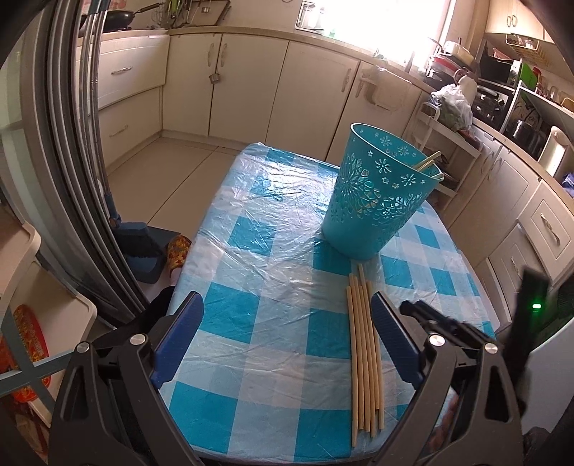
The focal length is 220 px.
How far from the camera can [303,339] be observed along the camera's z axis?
0.680 ft

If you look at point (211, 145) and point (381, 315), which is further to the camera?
point (211, 145)

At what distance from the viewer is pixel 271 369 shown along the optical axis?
0.177 metres

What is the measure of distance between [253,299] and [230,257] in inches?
2.41

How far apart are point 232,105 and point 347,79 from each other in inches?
25.50

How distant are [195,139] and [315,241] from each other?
4.285 ft

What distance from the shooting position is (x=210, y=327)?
0.191 metres

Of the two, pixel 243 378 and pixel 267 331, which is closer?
pixel 243 378

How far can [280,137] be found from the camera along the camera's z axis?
1.199m

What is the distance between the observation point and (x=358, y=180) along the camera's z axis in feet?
0.761

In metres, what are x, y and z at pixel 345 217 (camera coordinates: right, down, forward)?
(0.076, -0.020, 0.272)

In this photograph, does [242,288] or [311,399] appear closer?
[311,399]

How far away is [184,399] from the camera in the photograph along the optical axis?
133mm

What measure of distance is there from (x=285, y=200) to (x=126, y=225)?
441 mm

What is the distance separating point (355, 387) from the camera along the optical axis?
0.171 m

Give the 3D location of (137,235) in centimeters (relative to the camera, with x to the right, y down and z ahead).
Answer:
(-38.2, 0.6, 47.7)

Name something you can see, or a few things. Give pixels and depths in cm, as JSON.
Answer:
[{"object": "teal cut-out basket", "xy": [377, 200], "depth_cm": 22.8}, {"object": "blue-checked table", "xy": [250, 272], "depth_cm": 25.0}]

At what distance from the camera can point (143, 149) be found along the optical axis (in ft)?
3.745
